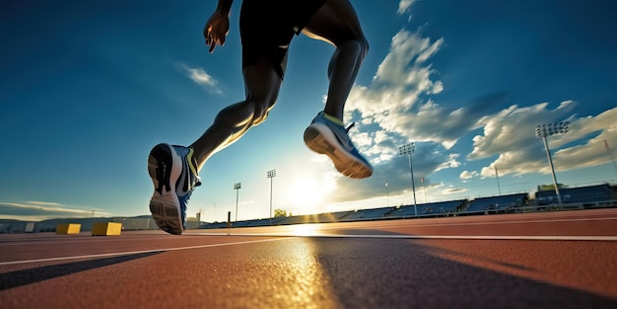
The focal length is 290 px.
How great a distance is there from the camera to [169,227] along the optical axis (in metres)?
1.25

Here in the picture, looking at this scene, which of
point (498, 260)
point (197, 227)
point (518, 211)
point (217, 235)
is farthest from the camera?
point (197, 227)

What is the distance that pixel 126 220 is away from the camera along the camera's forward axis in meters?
29.5

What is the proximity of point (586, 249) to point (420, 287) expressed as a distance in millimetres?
524

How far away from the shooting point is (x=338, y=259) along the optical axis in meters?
0.64

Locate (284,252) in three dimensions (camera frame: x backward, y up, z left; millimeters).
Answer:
(-843, -287, 71)

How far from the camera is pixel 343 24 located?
147cm

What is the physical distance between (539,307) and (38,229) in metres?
36.9

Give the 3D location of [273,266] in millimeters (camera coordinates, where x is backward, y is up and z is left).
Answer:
(-585, -228, 71)

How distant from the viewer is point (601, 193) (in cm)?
2053

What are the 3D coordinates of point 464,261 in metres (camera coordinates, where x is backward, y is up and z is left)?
(-0.54, -0.20, -0.30)

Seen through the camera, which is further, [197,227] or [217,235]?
[197,227]

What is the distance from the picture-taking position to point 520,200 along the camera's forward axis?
22.1 metres

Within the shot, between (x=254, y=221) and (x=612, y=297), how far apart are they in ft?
111

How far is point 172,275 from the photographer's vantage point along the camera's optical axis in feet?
1.69

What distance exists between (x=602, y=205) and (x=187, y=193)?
81.8ft

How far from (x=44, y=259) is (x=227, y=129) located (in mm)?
778

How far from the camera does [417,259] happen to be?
0.59 metres

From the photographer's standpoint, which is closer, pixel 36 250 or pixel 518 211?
pixel 36 250

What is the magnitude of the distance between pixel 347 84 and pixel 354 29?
34 centimetres

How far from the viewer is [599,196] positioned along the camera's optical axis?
66.8 ft

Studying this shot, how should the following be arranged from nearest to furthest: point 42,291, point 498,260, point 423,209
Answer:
point 42,291
point 498,260
point 423,209

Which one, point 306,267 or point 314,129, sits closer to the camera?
point 306,267
